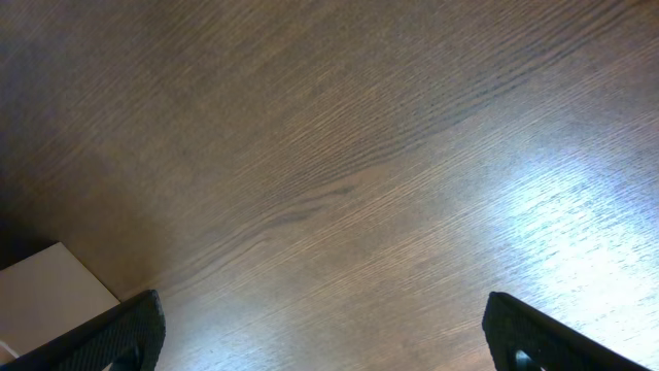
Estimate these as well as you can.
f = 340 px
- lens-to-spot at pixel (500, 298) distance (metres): 0.088
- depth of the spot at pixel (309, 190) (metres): 0.313
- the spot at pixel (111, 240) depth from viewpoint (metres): 0.357
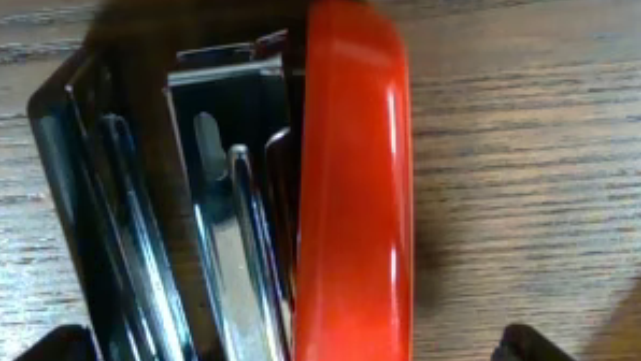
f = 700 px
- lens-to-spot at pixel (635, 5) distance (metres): 0.085
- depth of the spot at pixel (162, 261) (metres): 0.095
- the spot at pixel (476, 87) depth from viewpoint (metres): 0.090
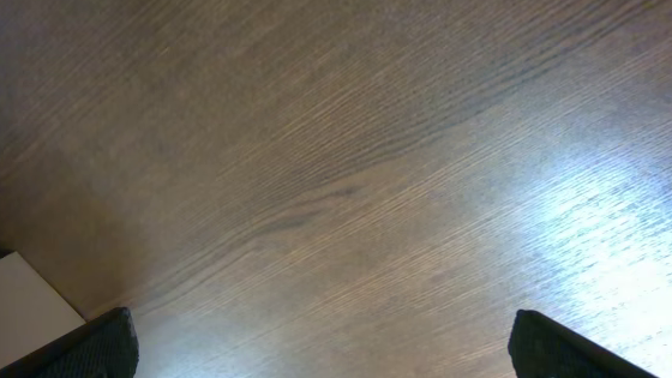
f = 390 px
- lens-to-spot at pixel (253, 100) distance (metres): 0.294
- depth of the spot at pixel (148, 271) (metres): 0.351
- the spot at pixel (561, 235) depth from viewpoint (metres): 0.305
